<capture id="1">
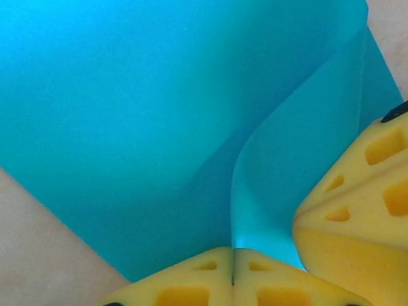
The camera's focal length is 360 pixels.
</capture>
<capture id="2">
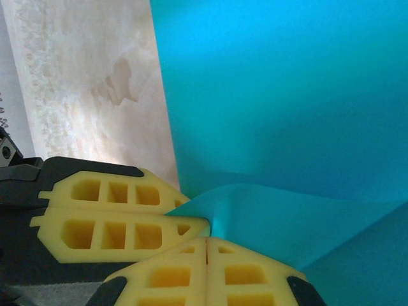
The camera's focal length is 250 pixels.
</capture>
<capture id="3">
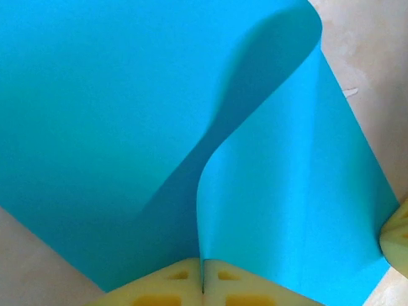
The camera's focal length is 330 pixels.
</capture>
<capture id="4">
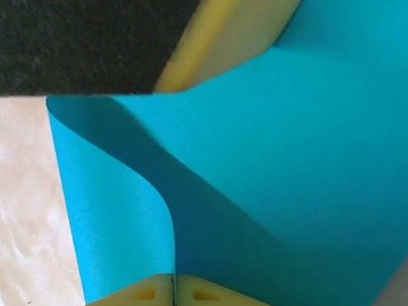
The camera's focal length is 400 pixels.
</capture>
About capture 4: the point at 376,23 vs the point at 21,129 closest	the point at 376,23
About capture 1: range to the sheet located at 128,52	7.9 centimetres
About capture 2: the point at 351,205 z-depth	6.6 centimetres
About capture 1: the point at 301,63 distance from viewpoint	9.6 centimetres
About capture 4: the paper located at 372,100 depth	8.0 centimetres
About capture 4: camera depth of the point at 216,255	9.6 centimetres
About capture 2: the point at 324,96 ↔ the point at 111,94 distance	14.2 centimetres
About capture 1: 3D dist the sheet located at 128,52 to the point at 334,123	5.9 centimetres
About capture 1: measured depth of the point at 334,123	10.0 centimetres
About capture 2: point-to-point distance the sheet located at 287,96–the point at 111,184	7.6 centimetres
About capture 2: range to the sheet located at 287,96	7.4 centimetres
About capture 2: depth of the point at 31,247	7.6 centimetres
